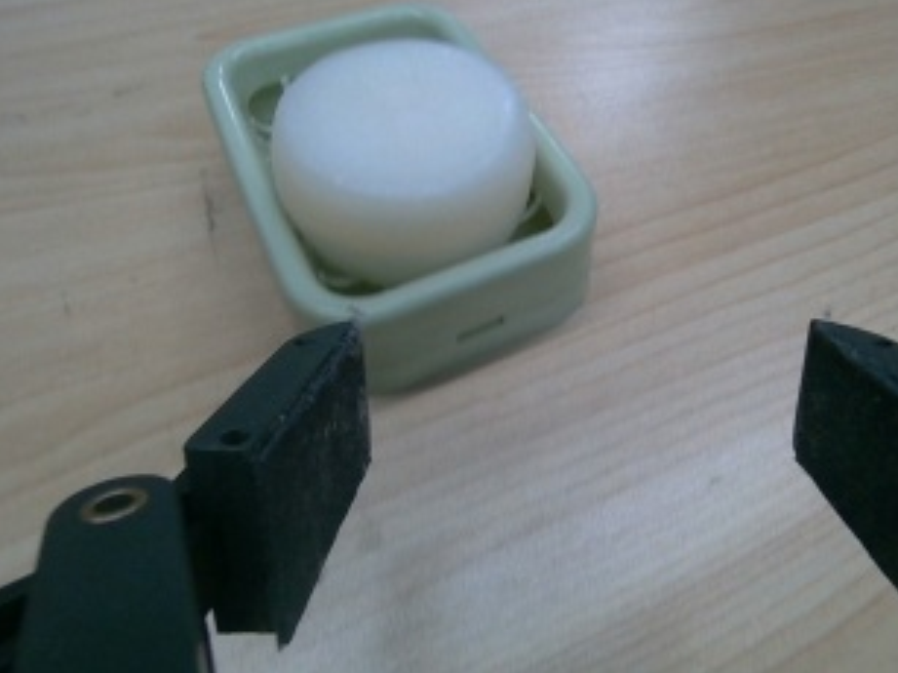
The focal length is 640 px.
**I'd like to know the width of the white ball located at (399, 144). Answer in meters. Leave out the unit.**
0.06

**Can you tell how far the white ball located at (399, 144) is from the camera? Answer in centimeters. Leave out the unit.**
15

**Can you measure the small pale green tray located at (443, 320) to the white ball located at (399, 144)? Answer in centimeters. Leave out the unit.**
4

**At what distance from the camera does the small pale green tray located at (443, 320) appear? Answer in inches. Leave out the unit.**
6

